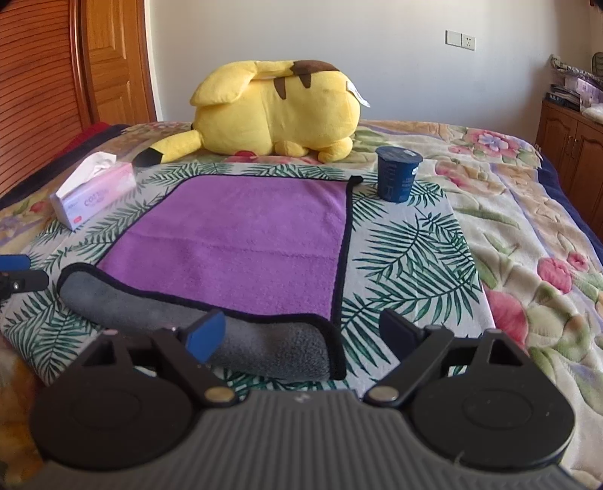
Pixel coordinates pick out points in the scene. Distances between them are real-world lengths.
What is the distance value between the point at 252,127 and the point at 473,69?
1.297m

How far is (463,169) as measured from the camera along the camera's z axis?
0.504 m

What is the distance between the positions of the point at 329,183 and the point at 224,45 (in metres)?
1.444

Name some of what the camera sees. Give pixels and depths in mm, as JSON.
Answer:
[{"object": "grey roll", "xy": [264, 347], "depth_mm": 172}]

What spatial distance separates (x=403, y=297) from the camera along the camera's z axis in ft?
0.754

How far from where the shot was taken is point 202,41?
48.56 inches

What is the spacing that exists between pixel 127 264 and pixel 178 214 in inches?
4.00

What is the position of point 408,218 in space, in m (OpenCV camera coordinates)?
(0.133, -0.037, 0.333)

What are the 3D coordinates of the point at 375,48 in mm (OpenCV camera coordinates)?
(367, -1010, 1114)

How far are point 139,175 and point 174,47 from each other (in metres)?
1.455

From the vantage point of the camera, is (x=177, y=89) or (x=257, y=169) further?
(x=177, y=89)

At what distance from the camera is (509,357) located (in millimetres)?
67

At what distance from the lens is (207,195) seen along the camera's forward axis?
1.237ft

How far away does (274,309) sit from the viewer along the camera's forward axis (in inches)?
8.62

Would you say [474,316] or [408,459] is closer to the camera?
[408,459]

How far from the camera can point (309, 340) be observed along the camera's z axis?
16.8cm

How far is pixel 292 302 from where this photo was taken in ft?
0.735

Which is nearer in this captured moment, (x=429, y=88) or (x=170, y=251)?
(x=170, y=251)
